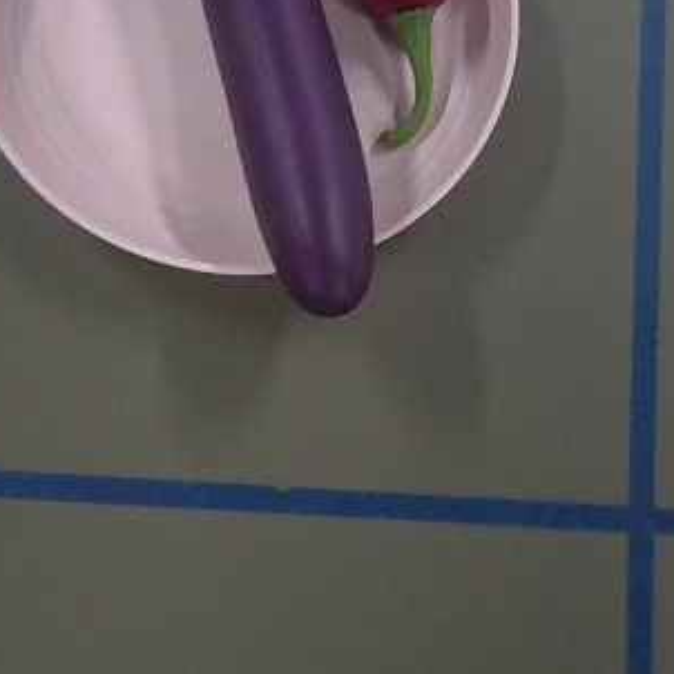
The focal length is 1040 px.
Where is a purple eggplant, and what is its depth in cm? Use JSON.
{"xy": [300, 150], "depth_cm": 33.7}
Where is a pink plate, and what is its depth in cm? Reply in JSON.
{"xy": [88, 56], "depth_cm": 38.7}
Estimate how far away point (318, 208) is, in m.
0.332
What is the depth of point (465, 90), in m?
0.394
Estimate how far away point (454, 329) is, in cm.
39.3
